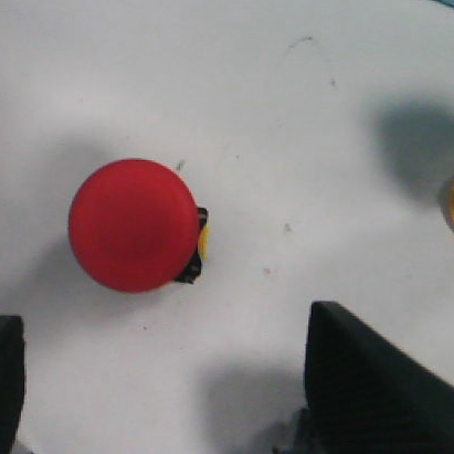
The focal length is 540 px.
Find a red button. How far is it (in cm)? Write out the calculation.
Location: (134, 227)
Opposite edges: (133, 159), (133, 291)
Span in the image = 291 − 159 = 132 px
Actual span ≈ 3.9 cm
Distance from the camera = focal length × actual span ÷ span in the image = 540 × 3.9 ÷ 132 = 16.0 cm
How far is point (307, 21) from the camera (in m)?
0.251
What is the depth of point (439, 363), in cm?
22.0
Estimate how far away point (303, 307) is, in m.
0.227
